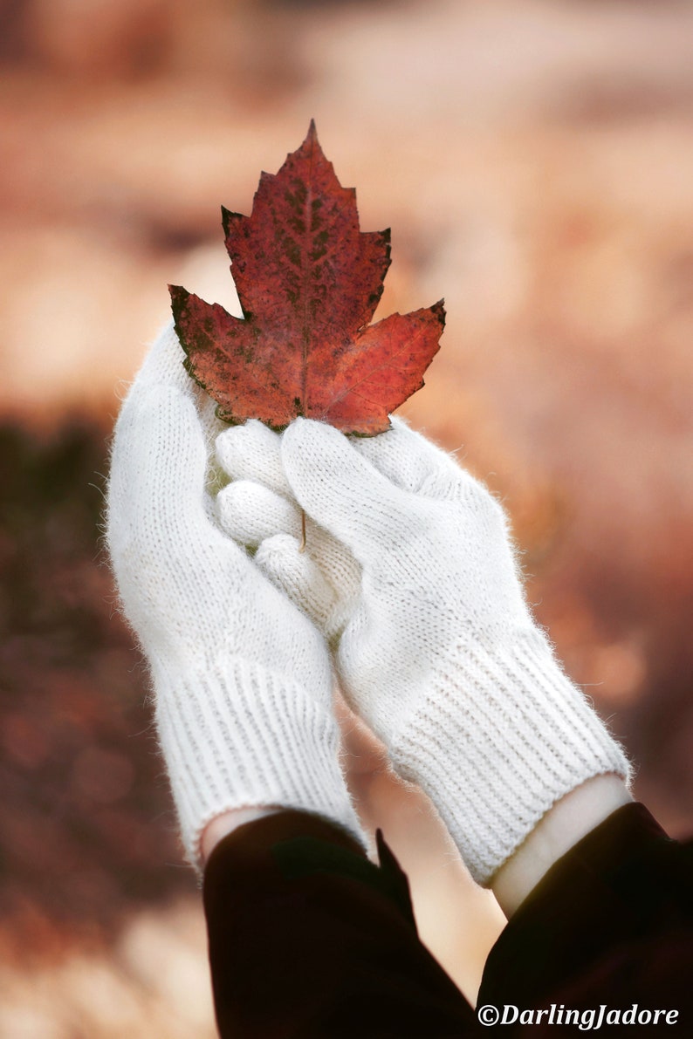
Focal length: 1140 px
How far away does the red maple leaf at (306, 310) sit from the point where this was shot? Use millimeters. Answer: 480
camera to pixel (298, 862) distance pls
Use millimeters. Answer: 380
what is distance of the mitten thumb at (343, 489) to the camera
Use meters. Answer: 0.485
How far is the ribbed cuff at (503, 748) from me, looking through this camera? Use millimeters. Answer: 449
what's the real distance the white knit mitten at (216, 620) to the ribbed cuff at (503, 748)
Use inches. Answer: 4.9
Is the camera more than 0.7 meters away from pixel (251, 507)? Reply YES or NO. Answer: NO.
